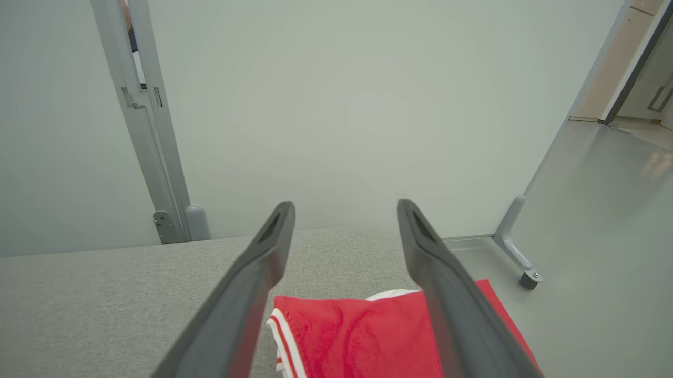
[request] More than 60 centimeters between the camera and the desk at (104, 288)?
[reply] no
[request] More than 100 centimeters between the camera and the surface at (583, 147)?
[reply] yes
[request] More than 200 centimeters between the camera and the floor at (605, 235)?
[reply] no
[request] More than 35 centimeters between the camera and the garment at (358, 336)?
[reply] no
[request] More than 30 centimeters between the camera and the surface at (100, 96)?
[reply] yes
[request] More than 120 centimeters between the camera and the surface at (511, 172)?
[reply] no
